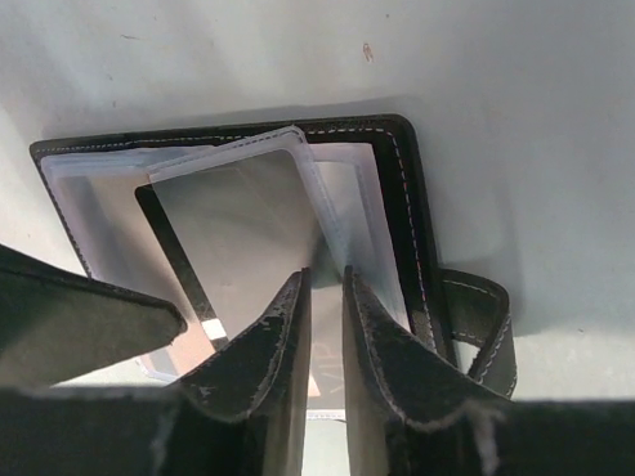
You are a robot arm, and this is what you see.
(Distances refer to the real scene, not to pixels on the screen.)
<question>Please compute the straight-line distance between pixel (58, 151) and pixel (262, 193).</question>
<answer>Approx. 9.1 cm.</answer>
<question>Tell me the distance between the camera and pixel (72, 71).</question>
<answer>Approx. 18.2 cm.</answer>
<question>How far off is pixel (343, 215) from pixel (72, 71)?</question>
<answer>Approx. 10.7 cm.</answer>
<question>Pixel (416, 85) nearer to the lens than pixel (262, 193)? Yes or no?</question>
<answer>Yes.</answer>
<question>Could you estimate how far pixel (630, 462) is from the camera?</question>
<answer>Approx. 3.1 cm.</answer>
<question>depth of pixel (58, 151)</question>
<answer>Approx. 19.7 cm.</answer>
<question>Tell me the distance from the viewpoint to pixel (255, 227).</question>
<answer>Approx. 15.8 cm.</answer>
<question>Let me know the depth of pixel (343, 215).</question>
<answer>Approx. 14.2 cm.</answer>
